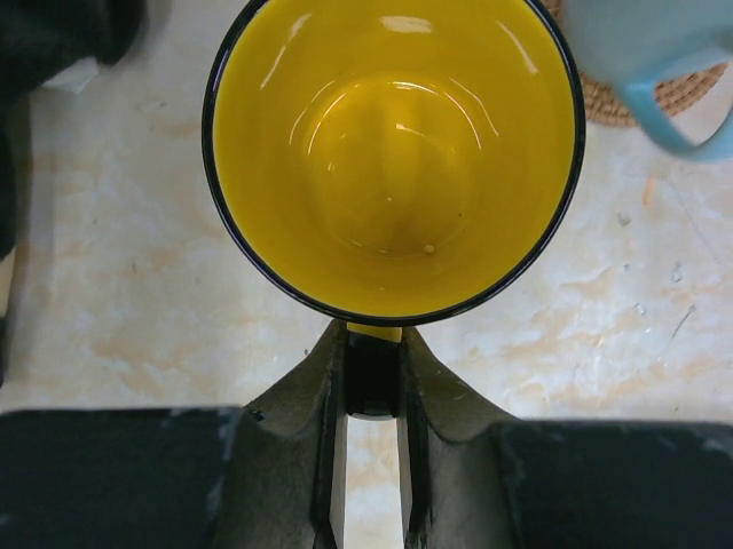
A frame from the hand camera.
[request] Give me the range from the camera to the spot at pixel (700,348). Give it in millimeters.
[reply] 224
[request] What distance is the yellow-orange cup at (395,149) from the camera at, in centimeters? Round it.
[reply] 15
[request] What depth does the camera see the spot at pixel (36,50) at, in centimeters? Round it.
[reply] 19
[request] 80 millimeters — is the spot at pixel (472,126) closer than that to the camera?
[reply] no
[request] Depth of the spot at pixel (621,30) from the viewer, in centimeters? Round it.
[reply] 16
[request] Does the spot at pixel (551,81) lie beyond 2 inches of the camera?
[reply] yes
